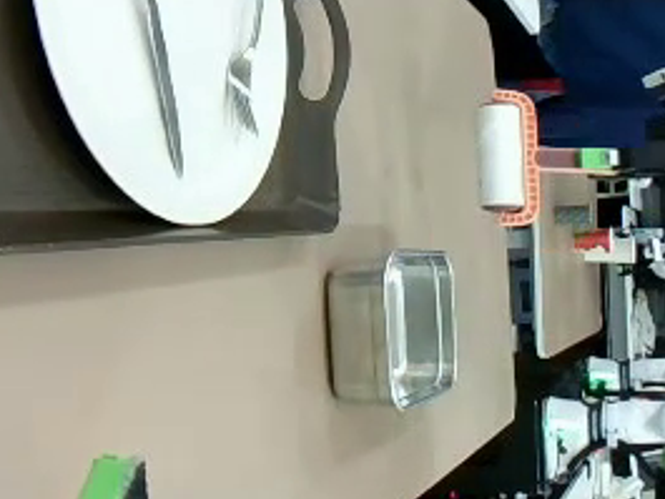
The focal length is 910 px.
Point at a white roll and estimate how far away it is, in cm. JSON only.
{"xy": [503, 171], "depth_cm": 87.3}
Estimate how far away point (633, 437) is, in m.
2.17
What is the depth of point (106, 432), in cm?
44.4
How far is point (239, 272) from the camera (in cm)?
58.6
